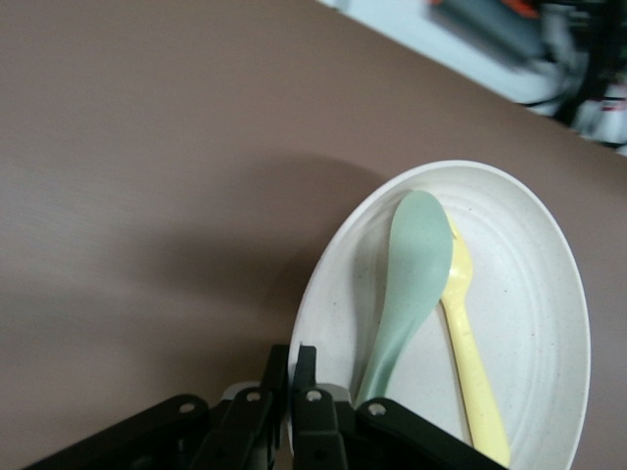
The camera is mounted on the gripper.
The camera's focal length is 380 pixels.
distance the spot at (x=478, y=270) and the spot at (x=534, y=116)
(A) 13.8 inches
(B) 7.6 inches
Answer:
(B) 7.6 inches
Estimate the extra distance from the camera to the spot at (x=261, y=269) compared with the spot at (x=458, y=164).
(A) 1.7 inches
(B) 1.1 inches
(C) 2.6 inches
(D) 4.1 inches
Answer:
(C) 2.6 inches
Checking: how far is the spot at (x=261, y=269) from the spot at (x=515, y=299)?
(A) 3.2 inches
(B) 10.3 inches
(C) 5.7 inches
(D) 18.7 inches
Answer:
(C) 5.7 inches
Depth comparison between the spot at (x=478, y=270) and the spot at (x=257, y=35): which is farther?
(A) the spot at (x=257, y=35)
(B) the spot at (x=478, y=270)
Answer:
(A) the spot at (x=257, y=35)
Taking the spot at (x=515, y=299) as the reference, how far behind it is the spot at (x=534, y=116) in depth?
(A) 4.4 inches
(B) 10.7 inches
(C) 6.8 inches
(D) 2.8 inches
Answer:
(A) 4.4 inches
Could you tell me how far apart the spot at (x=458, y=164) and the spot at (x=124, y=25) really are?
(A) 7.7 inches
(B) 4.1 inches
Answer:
(A) 7.7 inches
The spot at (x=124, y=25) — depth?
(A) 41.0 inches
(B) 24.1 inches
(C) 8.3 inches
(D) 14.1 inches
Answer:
(C) 8.3 inches
